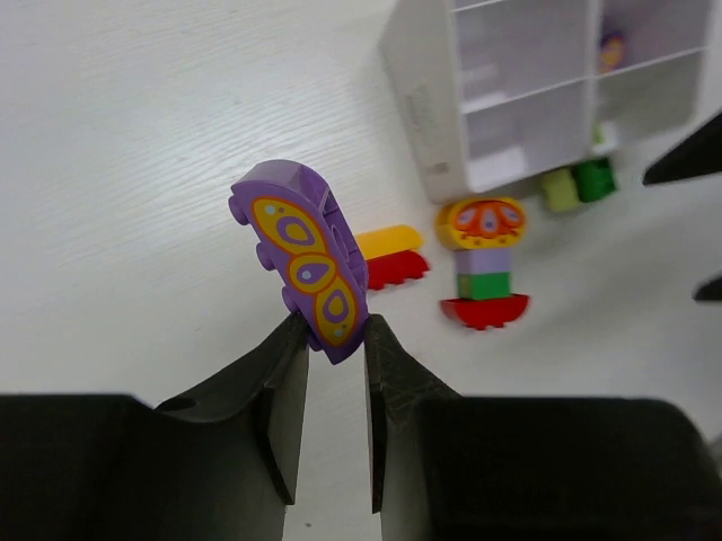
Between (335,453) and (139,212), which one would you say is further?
(335,453)

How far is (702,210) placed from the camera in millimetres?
411

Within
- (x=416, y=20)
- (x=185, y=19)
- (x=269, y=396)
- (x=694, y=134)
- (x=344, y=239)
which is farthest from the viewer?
(x=185, y=19)

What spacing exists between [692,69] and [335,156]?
262mm

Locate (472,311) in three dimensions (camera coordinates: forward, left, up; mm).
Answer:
(334, -90, -28)

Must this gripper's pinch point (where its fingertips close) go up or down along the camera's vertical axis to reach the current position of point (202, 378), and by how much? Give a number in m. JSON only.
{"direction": "down", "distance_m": 0.060}

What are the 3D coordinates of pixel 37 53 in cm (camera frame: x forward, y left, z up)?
(30.1, 21.6, 15.2)

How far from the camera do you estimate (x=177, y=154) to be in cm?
32.0

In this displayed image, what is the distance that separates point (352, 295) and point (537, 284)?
29.4cm

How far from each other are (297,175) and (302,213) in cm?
1.4

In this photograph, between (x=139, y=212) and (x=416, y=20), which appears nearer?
(x=416, y=20)

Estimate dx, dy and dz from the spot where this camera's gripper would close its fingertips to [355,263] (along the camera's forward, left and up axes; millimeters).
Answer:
(-2, -6, 21)

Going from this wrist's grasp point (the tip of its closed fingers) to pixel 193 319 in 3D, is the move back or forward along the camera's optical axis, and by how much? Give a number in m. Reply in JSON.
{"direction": "forward", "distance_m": 0.175}

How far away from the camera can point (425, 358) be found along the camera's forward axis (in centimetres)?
36.0

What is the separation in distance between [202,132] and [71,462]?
32.6 centimetres

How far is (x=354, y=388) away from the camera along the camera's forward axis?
0.35 meters

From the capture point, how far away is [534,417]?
3.3 centimetres

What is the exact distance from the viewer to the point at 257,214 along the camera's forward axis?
12.2 centimetres

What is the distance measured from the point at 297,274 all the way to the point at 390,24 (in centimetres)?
26.1

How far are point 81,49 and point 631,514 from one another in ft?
1.27

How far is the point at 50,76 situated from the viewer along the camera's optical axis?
0.30 meters

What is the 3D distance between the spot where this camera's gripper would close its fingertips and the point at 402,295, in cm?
21.1

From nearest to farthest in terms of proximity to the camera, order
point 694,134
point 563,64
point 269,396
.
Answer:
point 269,396
point 694,134
point 563,64

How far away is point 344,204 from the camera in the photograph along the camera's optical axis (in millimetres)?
345

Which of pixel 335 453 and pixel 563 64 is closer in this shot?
pixel 563 64

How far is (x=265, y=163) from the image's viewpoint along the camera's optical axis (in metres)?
0.14

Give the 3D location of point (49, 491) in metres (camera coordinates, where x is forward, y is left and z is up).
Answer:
(0.031, 0.021, -0.015)
